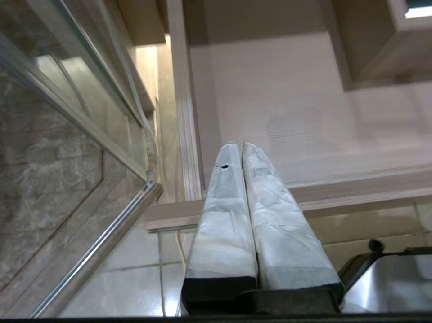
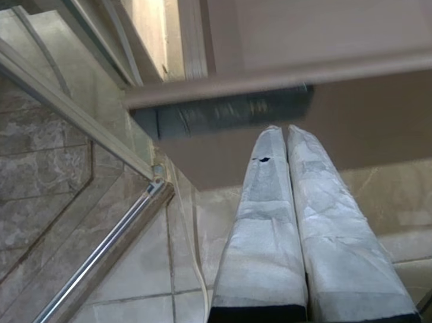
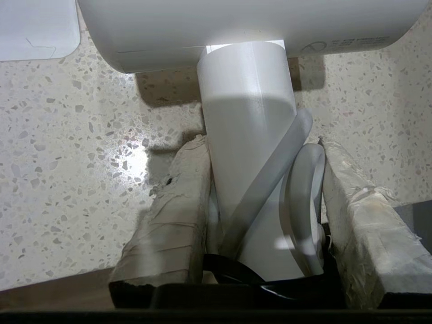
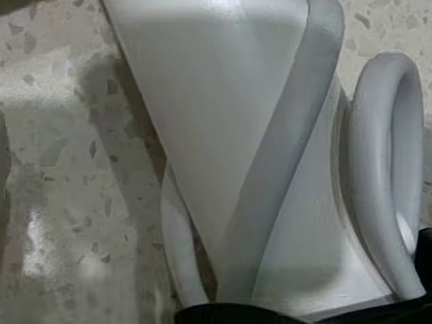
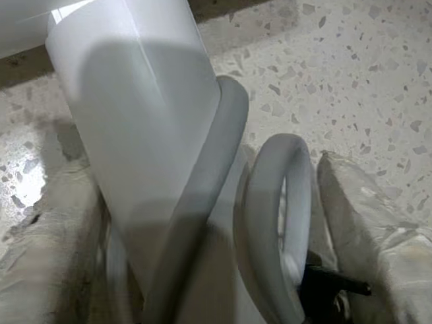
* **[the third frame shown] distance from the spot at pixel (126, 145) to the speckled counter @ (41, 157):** 4.7 cm
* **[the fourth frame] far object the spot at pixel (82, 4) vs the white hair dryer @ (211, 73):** the spot at pixel (82, 4)
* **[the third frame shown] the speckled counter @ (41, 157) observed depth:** 17.7 cm
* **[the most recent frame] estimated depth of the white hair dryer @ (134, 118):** 8.6 cm
